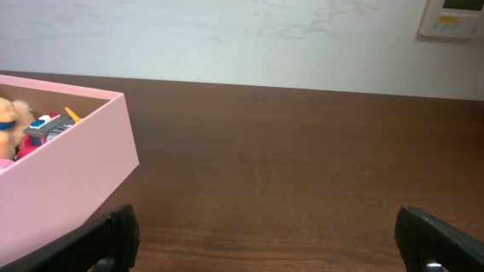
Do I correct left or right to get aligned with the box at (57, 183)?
Left
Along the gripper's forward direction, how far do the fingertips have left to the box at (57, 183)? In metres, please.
0.121 m
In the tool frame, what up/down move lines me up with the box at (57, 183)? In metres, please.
Down 0.082 m
